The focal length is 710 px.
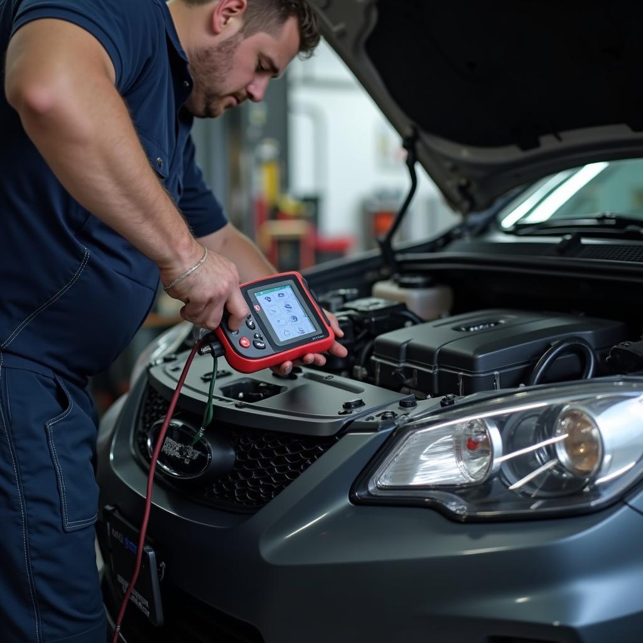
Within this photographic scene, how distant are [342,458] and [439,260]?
100cm

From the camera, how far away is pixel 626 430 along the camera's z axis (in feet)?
3.01

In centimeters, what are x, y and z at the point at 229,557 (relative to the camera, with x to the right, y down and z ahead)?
(-14, 35, 106)

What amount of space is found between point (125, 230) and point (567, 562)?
73cm

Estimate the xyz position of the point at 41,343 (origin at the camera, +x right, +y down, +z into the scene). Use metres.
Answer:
(-0.47, 0.04, 1.18)

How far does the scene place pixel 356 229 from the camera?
1069 cm

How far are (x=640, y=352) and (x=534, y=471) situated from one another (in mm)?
343

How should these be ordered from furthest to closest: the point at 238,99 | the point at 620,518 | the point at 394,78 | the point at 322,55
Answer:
the point at 322,55 → the point at 394,78 → the point at 238,99 → the point at 620,518

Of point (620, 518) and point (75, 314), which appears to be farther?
point (75, 314)

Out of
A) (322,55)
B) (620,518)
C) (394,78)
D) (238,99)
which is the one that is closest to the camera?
(620,518)

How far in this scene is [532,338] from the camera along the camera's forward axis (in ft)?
4.20

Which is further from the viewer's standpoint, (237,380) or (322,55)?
(322,55)

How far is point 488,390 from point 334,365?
46cm

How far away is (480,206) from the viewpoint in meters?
2.14

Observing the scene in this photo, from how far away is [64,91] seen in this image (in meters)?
0.89

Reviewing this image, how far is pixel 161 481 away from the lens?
1.31 meters

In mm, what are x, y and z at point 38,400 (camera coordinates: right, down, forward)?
(-466, 130, 1171)

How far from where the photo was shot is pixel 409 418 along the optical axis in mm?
1053

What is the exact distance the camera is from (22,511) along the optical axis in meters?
1.14

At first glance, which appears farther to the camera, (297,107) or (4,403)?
(297,107)

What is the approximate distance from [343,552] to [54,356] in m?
0.60

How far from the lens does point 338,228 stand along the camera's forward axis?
34.6ft

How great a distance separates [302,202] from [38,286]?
23.4ft
